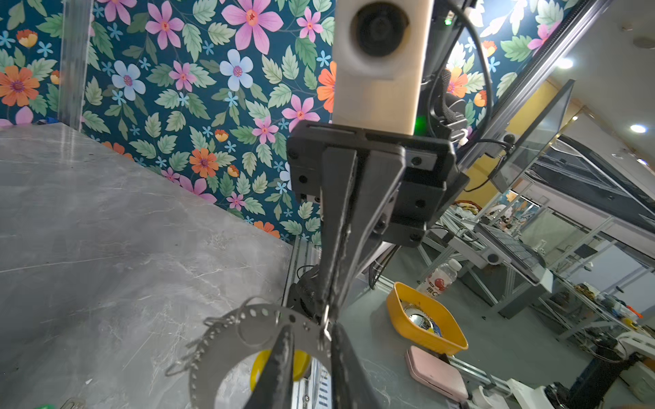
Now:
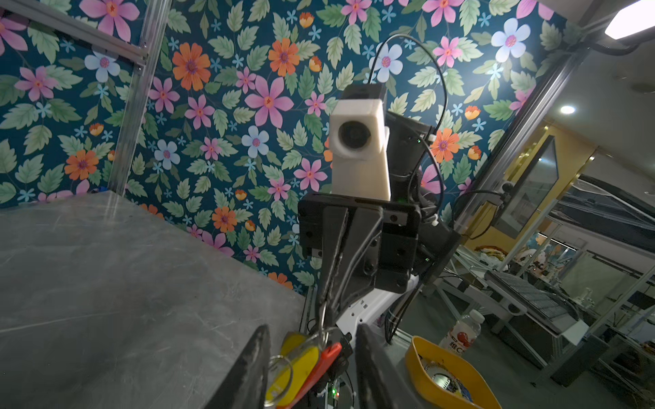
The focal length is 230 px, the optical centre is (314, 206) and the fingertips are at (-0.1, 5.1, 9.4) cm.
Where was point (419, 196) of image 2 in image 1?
[444, 126]
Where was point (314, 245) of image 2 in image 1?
[310, 191]
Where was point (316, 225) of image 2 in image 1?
[312, 170]
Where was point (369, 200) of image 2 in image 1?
[386, 135]
